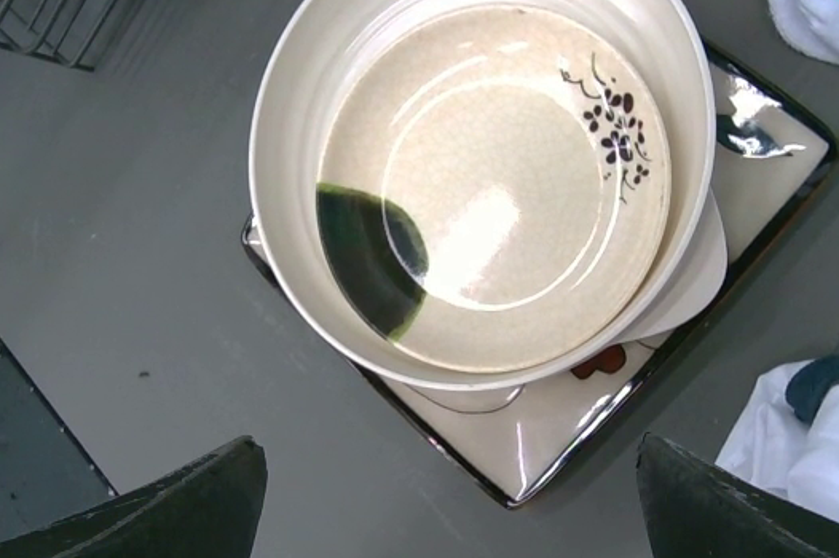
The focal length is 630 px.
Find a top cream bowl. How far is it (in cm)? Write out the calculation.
Location: (350, 19)
Endpoints: (251, 184), (709, 184)
Apparent size = 709 - 251 = 458 px
Physical size ~ 19.4 cm
Distance = focal length * physical size / apparent size = 630 * 19.4 / 458 = 26.7 cm
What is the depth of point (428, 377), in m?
0.264
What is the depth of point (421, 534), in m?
0.318
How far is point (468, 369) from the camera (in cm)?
26.6
